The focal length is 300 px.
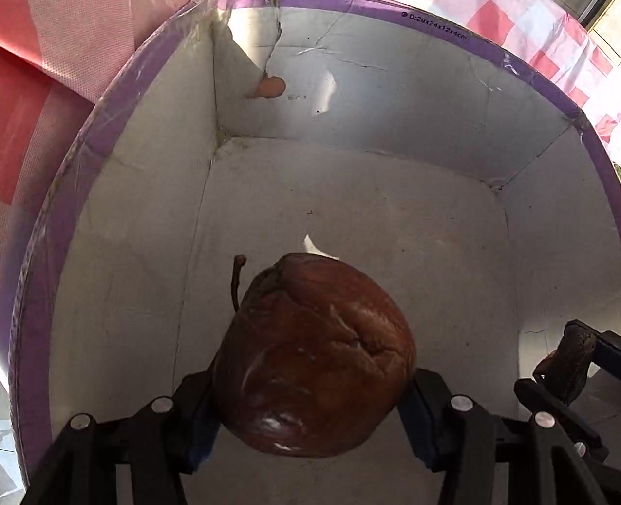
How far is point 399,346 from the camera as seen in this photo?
0.258ft

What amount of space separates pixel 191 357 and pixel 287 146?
0.503 ft

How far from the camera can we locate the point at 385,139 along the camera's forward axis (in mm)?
203

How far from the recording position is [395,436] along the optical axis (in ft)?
0.502

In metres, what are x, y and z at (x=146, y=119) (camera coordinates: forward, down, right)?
(0.092, -0.050, -0.061)

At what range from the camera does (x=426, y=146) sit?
0.203m

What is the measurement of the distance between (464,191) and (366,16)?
157 millimetres

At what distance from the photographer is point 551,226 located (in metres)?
0.167

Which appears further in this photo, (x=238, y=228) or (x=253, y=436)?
(x=238, y=228)

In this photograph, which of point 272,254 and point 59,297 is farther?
point 272,254

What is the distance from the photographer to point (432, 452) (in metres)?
0.060

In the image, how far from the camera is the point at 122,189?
0.088 meters

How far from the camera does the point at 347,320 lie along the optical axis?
0.239ft

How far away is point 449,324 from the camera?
0.182 m

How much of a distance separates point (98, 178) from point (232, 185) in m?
0.120

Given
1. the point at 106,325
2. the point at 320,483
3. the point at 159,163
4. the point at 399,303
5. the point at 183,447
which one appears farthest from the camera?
the point at 399,303

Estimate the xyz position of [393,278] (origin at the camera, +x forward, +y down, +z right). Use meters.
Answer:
(0.187, 0.016, 0.053)

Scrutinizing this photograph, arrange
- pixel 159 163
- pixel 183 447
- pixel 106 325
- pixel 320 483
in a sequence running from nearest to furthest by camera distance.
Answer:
pixel 183 447
pixel 106 325
pixel 159 163
pixel 320 483

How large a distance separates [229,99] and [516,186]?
22.8 centimetres

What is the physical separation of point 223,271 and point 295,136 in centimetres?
10.8

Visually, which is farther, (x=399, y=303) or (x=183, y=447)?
(x=399, y=303)

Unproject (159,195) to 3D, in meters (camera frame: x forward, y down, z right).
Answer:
(0.120, -0.026, -0.067)

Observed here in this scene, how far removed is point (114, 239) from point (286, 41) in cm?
13.1
